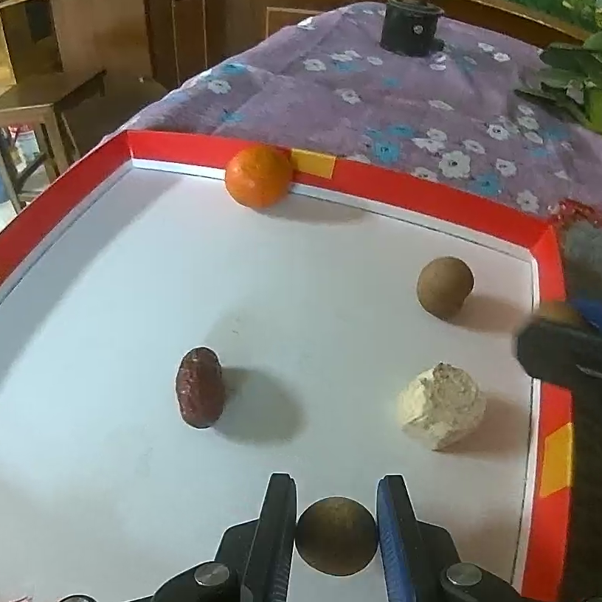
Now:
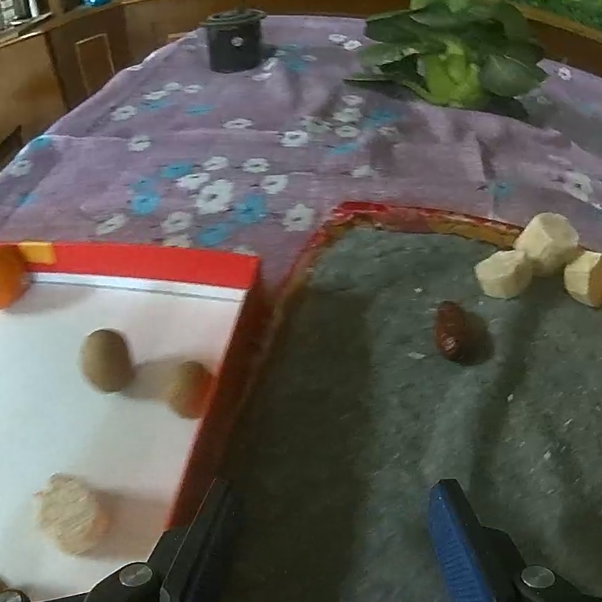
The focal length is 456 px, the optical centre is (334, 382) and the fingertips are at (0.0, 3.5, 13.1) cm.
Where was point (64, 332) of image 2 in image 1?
[353, 246]
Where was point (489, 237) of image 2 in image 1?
out of view
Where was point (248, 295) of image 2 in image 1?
[535, 255]
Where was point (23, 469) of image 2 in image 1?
[349, 365]
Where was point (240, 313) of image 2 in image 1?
[535, 269]
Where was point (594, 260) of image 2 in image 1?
out of view
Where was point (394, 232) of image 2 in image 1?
out of view
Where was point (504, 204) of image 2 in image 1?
out of view
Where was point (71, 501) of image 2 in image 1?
[463, 390]
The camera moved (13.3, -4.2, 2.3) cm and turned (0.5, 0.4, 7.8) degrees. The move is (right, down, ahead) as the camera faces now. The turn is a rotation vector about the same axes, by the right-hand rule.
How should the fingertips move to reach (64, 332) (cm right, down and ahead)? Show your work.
In image 1: (353, 246)
Lens distortion: too large to triangulate
Depth by eye ≈ 19.7 cm
Right of the camera ≈ -13.4 cm
Down from the camera ≈ -2.5 cm
From the fingertips = (right, down, depth) − fingertips = (-13.4, -2.5, 19.7) − (0.0, 3.5, 13.1) = (-13.4, -6.0, 6.6) cm
Between the fingers? no
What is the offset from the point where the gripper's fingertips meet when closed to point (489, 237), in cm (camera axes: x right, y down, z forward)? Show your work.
In image 1: out of view, so can't triangulate
Depth by eye ≈ 23.2 cm
Right of the camera ≈ 8.6 cm
Down from the camera ≈ -8.0 cm
From the fingertips = (right, down, depth) − fingertips = (8.6, -8.0, 23.2) − (0.0, 3.5, 13.1) = (8.6, -11.5, 10.1) cm
Between the fingers? no
